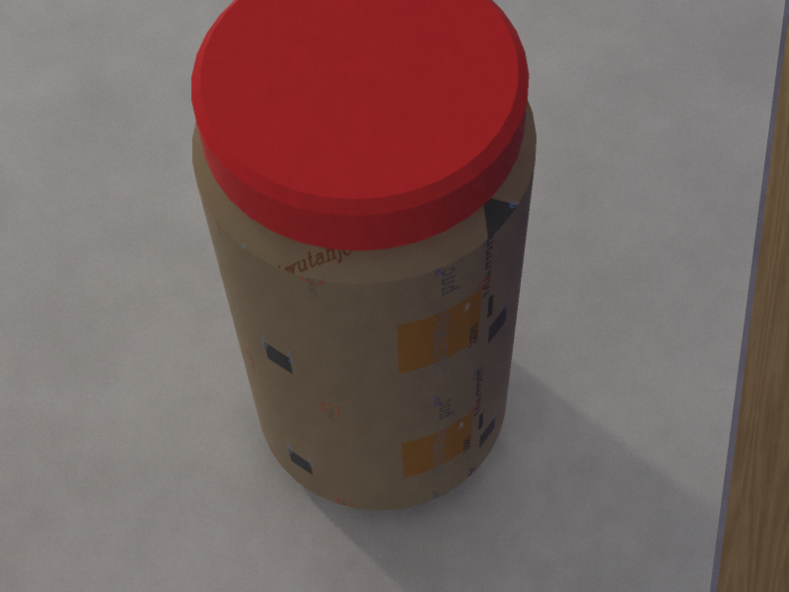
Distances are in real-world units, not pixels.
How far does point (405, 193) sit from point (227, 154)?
3.2 cm

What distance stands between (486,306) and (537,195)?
0.130 meters

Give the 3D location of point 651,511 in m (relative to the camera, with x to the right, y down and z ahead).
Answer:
(0.066, 0.056, 0.331)

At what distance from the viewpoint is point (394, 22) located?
9.33 inches

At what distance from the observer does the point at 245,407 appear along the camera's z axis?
0.349m

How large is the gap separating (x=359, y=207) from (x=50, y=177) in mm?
200

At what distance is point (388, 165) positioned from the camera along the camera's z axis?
0.220 meters

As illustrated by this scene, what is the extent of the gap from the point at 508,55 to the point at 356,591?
151 mm

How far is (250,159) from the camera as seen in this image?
222mm

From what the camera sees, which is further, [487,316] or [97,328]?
[97,328]

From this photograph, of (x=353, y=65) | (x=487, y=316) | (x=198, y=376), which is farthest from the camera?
(x=198, y=376)

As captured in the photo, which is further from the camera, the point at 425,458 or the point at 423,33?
the point at 425,458

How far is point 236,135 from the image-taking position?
22.4cm

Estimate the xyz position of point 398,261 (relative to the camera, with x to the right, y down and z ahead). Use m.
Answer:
(0.001, -0.006, 0.231)

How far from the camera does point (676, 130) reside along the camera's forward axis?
0.394m

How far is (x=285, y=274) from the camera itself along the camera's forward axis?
235 millimetres

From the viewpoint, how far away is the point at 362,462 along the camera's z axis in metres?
0.301
